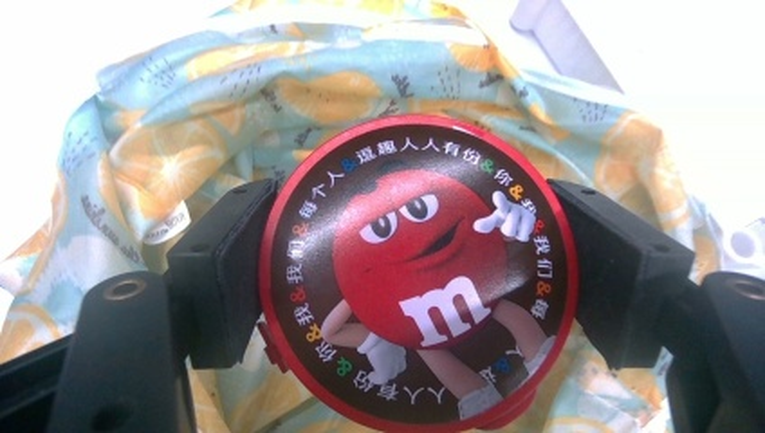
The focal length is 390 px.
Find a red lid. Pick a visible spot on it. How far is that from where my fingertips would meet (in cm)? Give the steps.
Where the fingertips would meet: at (418, 239), depth ~ 11.2 cm
Red lid: at (417, 285), depth ~ 8.5 cm
Ahead = object depth - fingertip depth = 8.5 - 11.2 = -2.7 cm
Right of the fingertips ~ -0.3 cm
Down from the fingertips ~ 0.9 cm
Straight-line distance = sqrt(ahead**2 + right**2 + down**2) = sqrt((-2.7)**2 + (-0.3)**2 + 0.9**2) = 2.9 cm
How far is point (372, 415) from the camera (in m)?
0.081
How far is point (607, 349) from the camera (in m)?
0.081
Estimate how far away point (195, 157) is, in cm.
15.8
